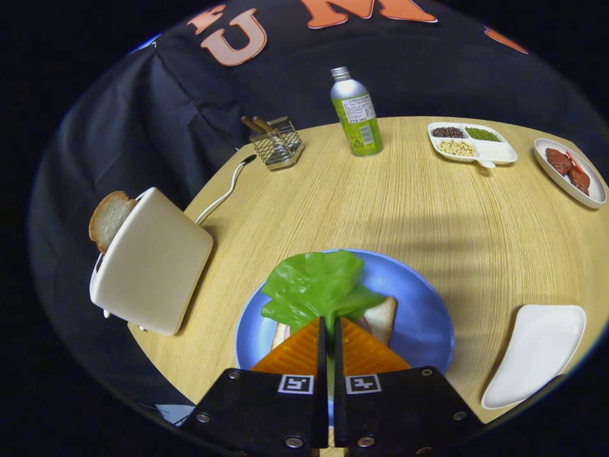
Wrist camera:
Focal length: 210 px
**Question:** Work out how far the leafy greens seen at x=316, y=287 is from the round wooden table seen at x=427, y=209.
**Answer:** 17.5 cm

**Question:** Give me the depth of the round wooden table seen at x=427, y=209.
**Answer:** 22.3 cm

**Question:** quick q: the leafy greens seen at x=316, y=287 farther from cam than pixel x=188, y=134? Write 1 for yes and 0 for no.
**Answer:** 0

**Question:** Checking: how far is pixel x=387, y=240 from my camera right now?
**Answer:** 22.2 cm

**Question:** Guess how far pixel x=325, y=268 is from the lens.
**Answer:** 17.1 cm

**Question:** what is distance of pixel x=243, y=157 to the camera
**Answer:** 63.6 cm

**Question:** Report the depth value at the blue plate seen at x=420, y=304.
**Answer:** 14.3 cm

